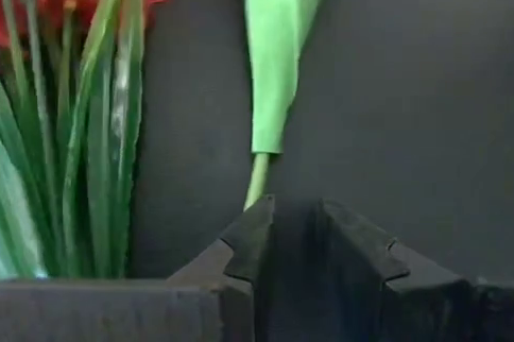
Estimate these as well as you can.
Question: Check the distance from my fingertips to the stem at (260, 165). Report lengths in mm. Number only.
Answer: 20

